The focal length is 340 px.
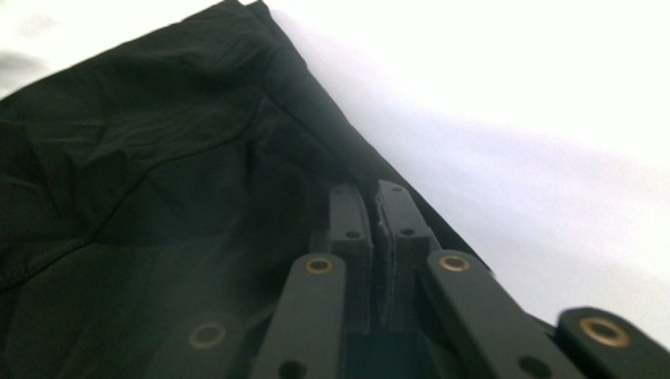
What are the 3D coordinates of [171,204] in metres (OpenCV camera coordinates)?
(-0.080, 0.008, 0.168)

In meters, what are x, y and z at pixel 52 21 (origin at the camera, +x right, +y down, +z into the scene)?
(-0.248, -0.148, 0.301)

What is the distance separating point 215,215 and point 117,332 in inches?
2.38

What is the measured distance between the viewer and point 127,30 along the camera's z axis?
28.0 centimetres

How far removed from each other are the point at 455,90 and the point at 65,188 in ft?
0.722

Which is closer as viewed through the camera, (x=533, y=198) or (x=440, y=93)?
(x=533, y=198)

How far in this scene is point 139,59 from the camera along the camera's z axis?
0.207 metres

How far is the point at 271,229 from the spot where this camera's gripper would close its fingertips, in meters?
0.060

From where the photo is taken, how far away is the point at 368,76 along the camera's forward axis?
218mm

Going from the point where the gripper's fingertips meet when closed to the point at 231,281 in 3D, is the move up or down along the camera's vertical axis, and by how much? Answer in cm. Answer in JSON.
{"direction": "down", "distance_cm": 3.1}

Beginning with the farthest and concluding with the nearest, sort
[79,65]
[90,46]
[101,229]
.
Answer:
[90,46], [79,65], [101,229]

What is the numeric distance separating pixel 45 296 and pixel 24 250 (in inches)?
1.41

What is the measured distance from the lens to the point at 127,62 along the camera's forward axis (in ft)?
0.679

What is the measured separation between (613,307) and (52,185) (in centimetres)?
26.5

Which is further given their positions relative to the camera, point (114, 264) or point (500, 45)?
point (500, 45)

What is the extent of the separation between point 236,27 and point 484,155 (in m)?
0.173

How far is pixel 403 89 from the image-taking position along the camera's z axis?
0.209 meters

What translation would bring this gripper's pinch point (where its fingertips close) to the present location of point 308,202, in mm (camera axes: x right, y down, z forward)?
(-21, 0, 49)

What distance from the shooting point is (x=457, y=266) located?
6.8 centimetres

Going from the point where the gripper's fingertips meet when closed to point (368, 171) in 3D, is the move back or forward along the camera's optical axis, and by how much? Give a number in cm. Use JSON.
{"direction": "forward", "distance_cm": 4.2}

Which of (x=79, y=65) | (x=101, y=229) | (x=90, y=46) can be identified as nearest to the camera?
(x=101, y=229)

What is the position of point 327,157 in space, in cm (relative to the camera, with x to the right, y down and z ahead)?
(-0.3, -1.6, 17.0)

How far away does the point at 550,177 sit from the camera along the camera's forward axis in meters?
0.166

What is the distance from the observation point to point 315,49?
9.39 inches

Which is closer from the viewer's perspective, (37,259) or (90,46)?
(37,259)

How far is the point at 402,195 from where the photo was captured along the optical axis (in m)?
0.098

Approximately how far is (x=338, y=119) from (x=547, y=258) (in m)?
0.114
